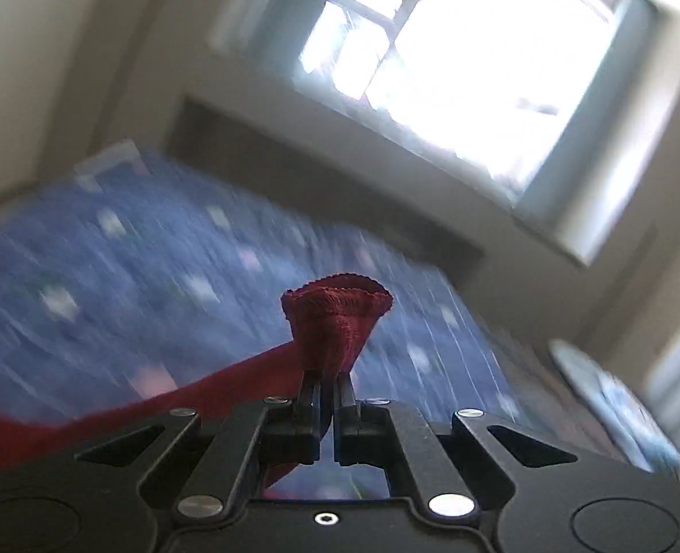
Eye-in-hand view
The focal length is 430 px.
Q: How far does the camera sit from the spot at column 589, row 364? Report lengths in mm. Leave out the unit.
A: 1339
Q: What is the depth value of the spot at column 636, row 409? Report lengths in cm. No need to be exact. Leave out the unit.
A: 109
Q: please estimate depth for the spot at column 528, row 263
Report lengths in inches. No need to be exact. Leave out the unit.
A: 70
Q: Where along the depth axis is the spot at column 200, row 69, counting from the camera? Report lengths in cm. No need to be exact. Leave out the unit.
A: 141
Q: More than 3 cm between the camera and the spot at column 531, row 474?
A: Yep.
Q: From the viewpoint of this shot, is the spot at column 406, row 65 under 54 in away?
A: Nope.
